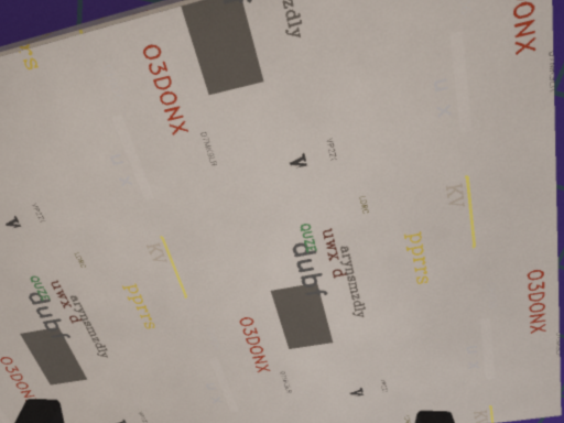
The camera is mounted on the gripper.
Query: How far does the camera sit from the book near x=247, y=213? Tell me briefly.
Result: About 16 centimeters from the camera.
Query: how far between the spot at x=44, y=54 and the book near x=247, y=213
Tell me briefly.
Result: That's roughly 7 centimeters.
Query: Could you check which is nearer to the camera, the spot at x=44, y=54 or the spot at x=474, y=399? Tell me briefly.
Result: The spot at x=44, y=54 is closest.
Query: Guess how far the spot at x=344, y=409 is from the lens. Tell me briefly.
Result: I'd say 20 centimeters.
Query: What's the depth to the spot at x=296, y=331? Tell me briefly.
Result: That's 18 centimeters.
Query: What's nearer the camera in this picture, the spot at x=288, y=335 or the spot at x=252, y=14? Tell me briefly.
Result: The spot at x=252, y=14.
